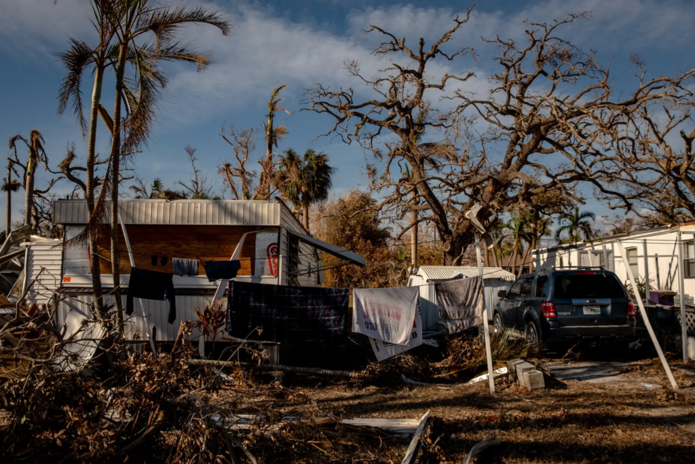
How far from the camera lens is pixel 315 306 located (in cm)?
925

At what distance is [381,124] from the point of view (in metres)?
16.8

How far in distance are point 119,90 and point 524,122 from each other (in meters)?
12.4

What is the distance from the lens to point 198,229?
10.5 m

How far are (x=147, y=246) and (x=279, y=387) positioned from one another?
673 centimetres

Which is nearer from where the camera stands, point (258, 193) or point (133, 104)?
point (133, 104)

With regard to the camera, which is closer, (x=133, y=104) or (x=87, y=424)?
(x=87, y=424)

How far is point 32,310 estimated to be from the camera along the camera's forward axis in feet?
32.1

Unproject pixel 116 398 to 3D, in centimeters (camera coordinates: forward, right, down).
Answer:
(469, -205, 148)

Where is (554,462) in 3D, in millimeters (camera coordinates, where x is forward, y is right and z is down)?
(5281, 2068, 2302)

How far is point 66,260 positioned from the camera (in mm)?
10164

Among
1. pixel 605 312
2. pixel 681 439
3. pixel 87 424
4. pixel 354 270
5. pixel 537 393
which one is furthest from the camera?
pixel 354 270

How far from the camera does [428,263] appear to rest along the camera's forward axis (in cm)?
2930

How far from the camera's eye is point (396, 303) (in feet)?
31.5

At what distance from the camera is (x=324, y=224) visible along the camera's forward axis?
93.4 ft

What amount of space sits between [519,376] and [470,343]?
183cm

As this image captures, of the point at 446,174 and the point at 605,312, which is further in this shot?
the point at 446,174

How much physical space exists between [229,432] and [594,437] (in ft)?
13.2

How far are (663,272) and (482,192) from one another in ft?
21.2

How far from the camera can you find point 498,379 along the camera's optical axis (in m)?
8.61

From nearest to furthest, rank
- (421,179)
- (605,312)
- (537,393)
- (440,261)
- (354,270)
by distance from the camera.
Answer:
(537,393), (605,312), (421,179), (354,270), (440,261)

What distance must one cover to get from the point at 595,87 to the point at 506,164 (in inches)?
133

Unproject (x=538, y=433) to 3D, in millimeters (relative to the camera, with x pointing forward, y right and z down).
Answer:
(6070, 2197, 2318)
